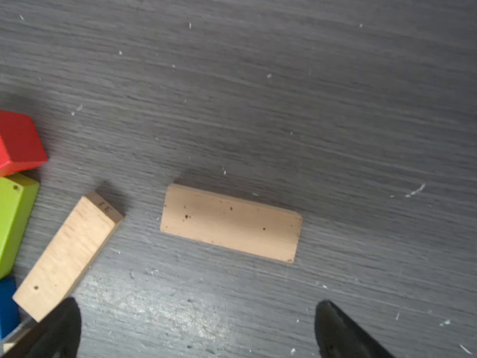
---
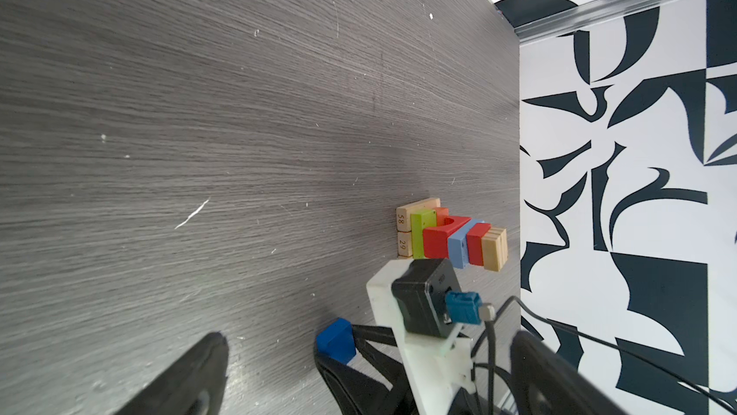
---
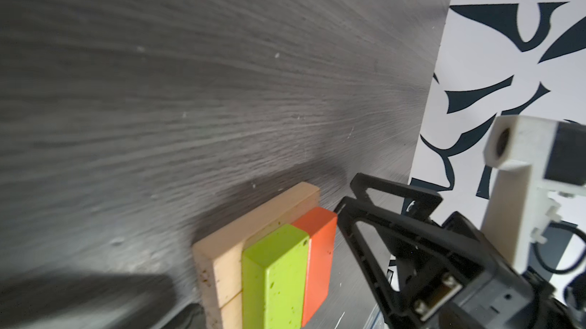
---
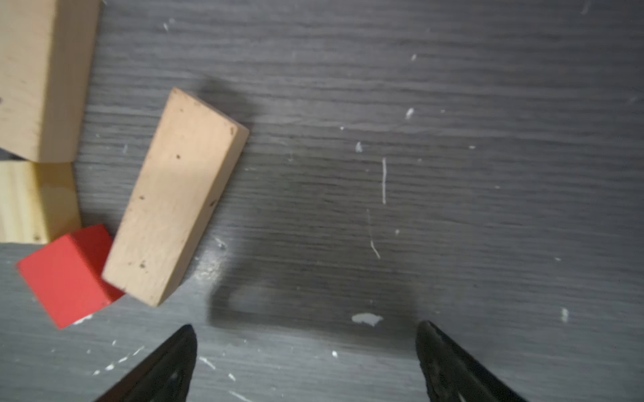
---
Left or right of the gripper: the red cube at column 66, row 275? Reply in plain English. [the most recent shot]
My answer: left.
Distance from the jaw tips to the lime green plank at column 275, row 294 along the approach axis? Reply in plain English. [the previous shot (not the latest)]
Approximately 1.1 centimetres.
